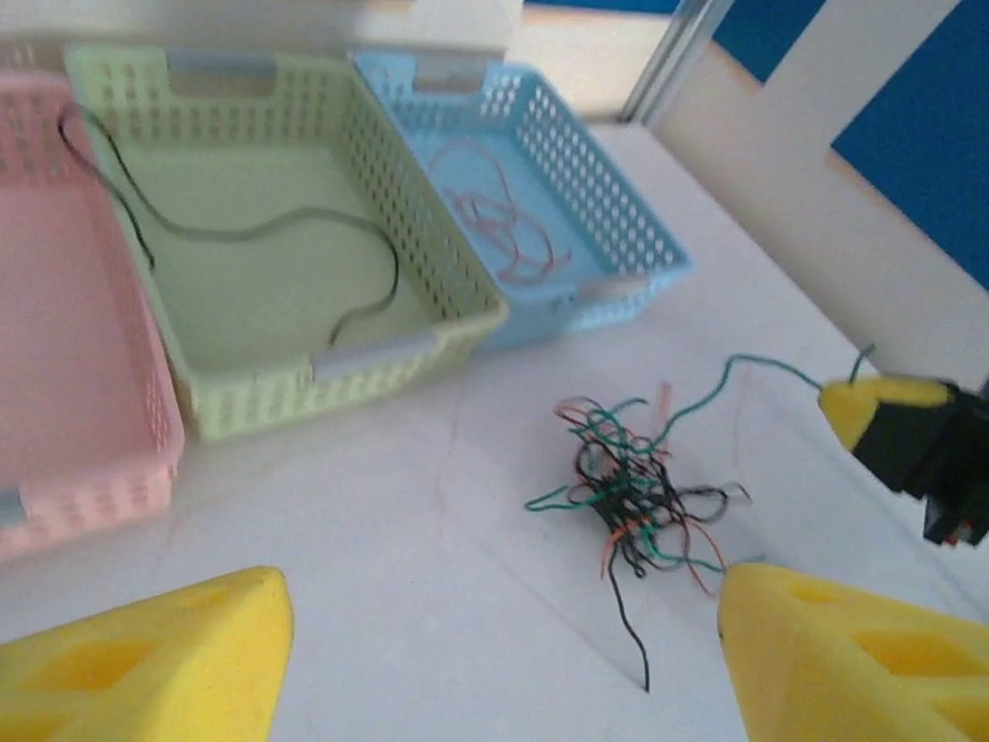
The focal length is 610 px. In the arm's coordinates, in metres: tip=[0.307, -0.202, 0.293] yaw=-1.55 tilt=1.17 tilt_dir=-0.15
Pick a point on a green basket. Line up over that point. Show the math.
Green basket: at (265, 394)
Going straight down, the gripper lands: below the image
Offset right in the image ≈ -0.062 m
Offset up in the image ≈ 0.176 m
Image right, in the arm's axes = (cos(yaw), sin(yaw)) = (cos(-1.55), sin(-1.55)) = (0.021, -1.000)
Image up, in the arm's axes = (-sin(yaw), cos(yaw)) = (1.000, 0.021)
Move = offset right · image right + offset up · image up = -0.062 · (0.021, -1.000) + 0.176 · (1.000, 0.021) = (0.175, 0.066) m
New position = tip + move = (0.307, -0.202) + (0.175, 0.066) = (0.482, -0.136) m
Length of the move = √(0.175² + 0.066²) = 0.187 m
Lined up already (within 0.02 m)? 0.187 ≥ 0.02, so no
